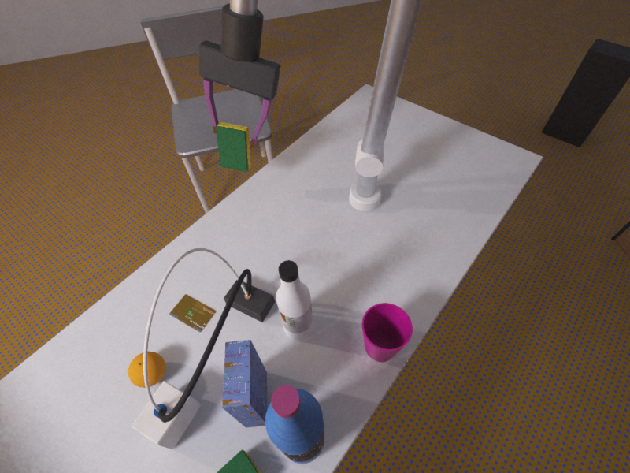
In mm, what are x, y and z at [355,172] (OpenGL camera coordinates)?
(110, 174, -1001)

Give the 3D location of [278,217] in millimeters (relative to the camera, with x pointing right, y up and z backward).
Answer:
(-91, 46, -919)

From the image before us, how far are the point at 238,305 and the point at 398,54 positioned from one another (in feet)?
1.792

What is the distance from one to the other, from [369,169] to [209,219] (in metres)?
0.415

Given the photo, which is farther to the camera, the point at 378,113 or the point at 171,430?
the point at 378,113

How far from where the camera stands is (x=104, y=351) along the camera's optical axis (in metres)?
0.736

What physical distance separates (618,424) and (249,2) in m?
1.809

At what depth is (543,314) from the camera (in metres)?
1.623

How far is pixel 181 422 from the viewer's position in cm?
62.3

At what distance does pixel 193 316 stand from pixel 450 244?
23.33 inches

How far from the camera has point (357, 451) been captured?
134.7 cm

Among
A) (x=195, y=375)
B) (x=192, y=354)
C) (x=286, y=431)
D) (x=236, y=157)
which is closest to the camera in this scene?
(x=286, y=431)

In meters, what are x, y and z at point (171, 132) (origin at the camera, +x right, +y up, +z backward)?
(-0.951, 0.690, -2.441)

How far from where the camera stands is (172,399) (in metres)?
0.614

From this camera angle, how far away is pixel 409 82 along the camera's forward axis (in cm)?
267.5

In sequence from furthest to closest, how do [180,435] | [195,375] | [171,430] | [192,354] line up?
[192,354], [180,435], [171,430], [195,375]

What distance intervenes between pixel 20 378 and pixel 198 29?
4.891 ft

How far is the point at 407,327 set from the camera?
2.139 feet

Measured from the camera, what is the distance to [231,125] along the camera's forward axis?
812mm

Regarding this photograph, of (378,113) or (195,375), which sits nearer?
(195,375)

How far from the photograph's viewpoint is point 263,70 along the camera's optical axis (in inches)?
27.34

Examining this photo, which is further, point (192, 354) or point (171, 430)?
point (192, 354)

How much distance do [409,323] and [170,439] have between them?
0.444 metres
